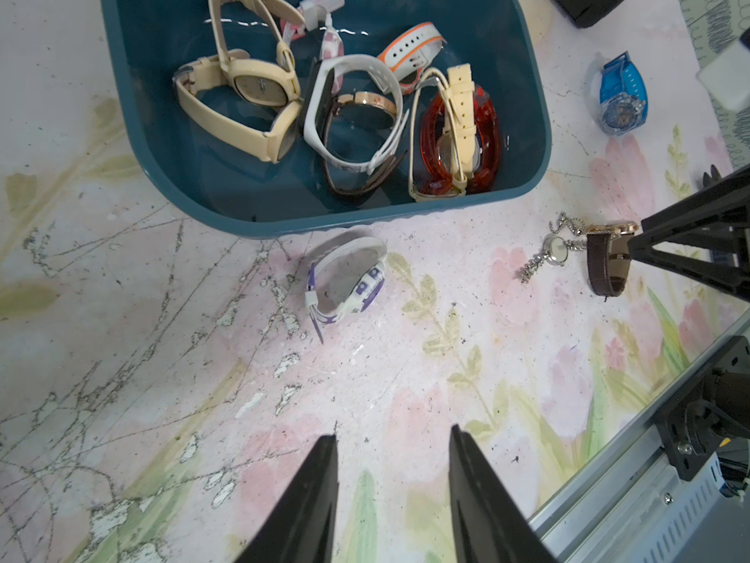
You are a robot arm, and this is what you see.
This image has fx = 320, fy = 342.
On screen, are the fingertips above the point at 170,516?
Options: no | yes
yes
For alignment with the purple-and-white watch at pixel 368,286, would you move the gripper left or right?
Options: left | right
left
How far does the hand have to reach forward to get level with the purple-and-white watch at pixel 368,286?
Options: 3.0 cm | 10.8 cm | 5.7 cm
10.8 cm
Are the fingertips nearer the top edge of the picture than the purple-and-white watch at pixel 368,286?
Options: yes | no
no
